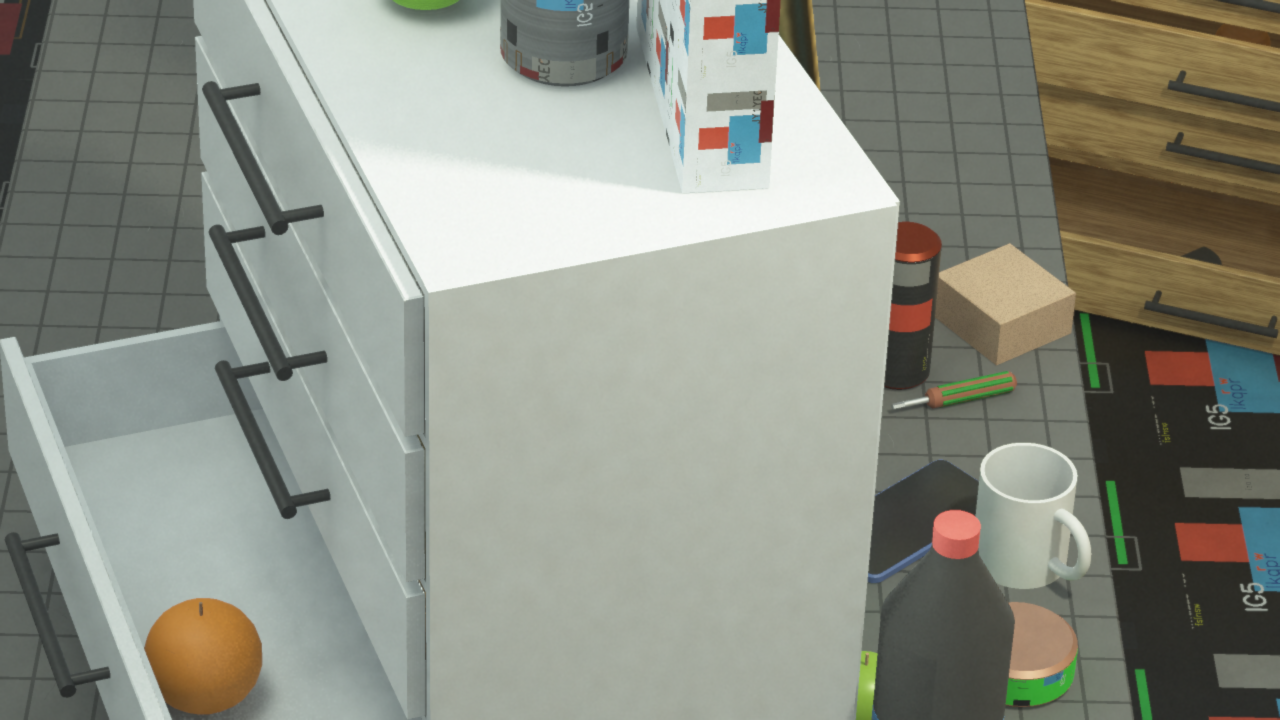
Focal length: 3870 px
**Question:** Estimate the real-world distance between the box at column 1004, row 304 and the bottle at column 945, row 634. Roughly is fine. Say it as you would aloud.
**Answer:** Sixty-nine centimetres.

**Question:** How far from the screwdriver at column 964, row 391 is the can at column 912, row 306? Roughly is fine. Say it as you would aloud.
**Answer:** Nine centimetres.

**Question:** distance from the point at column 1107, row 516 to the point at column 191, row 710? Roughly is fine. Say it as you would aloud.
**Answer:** Two hundred three centimetres.

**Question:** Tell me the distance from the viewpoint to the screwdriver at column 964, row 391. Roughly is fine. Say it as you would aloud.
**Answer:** Three hundred ten centimetres.

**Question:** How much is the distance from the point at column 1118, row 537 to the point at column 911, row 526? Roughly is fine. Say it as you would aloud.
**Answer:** One hundred forty-seven centimetres.

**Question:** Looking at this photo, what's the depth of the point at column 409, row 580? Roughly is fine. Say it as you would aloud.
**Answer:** Two hundred thirty-seven centimetres.

